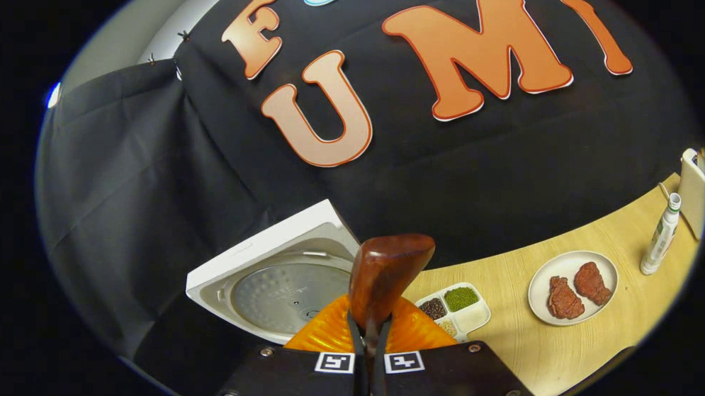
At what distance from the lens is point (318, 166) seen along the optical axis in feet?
2.128

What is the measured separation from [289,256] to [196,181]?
658 mm

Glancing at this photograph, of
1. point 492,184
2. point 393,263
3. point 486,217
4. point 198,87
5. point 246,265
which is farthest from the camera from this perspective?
point 198,87

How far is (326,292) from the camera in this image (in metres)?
0.233

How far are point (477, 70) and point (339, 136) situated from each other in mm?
382

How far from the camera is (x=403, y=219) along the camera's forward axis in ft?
2.084

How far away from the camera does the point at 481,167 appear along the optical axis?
0.466 metres

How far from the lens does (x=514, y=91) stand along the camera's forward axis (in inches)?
13.38

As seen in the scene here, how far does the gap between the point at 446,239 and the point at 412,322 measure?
0.582 meters

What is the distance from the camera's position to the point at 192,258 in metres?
0.535

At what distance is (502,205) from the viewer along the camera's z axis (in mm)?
494

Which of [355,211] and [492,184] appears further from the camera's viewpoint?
[355,211]

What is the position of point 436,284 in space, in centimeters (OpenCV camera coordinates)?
(21.4, 25.7, 52.0)

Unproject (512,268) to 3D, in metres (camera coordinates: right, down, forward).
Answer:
(0.375, 0.195, 0.416)

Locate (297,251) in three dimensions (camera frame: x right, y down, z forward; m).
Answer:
(-0.050, 0.055, 0.197)

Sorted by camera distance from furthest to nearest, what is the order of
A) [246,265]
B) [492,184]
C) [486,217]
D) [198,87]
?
1. [198,87]
2. [486,217]
3. [492,184]
4. [246,265]

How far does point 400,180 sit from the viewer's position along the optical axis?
0.571m

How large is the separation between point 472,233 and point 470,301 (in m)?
0.242

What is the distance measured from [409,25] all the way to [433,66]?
0.126 m

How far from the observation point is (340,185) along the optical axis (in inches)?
25.72

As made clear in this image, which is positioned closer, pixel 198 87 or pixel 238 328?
pixel 238 328

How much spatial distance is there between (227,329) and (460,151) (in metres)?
0.869
